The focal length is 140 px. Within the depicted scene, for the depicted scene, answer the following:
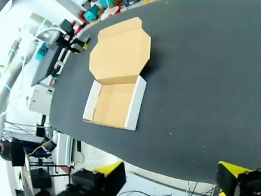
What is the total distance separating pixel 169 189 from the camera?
2.637ft

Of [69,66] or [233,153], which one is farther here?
[69,66]

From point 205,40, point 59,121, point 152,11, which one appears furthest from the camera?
point 59,121

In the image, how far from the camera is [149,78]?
1.277 feet

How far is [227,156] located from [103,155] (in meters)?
1.416

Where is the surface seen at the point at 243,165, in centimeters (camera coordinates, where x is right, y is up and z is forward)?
(22.6, -14.0, 17.7)

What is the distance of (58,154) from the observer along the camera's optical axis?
1.513m

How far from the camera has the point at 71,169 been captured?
1.735 meters

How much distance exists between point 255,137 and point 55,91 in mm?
1031

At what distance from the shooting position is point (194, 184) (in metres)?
0.740

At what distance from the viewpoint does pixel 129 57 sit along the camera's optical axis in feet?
1.219

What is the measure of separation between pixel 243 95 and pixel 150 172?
1007 millimetres

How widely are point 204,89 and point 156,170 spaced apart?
23.1cm

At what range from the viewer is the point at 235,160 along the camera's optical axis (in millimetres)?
191

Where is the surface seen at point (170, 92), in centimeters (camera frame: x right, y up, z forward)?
(10.2, 1.5, 33.5)

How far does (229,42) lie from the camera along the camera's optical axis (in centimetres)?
28.1

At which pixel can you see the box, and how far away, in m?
(119, 76), 0.402 m

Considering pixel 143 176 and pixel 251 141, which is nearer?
pixel 251 141
